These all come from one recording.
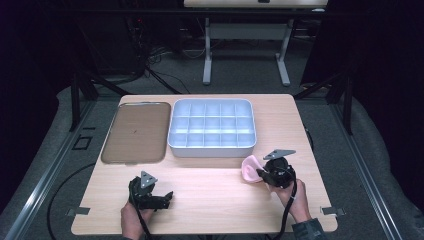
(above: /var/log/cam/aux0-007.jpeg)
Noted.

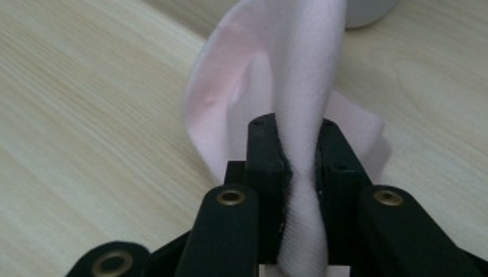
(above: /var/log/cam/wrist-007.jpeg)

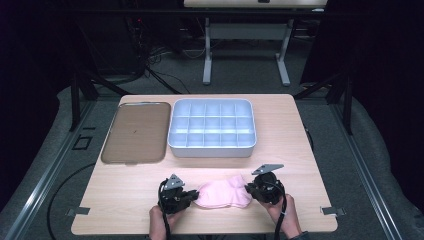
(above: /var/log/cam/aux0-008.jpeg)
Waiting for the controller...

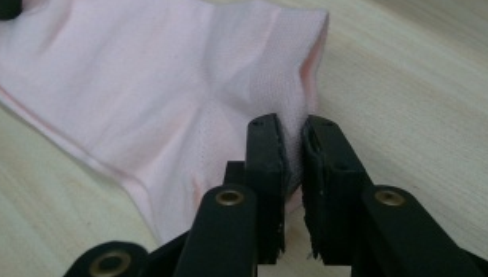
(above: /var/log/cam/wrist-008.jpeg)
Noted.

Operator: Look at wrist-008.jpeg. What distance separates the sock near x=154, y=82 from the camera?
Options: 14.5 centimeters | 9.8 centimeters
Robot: 14.5 centimeters
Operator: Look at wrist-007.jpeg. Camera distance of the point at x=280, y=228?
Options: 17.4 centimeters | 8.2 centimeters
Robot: 8.2 centimeters
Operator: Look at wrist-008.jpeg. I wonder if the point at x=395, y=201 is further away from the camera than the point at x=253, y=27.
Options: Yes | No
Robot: No
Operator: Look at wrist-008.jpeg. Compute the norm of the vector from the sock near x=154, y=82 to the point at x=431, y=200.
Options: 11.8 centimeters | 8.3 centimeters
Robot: 11.8 centimeters
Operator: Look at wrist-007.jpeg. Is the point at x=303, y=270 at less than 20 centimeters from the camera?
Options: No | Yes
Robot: Yes
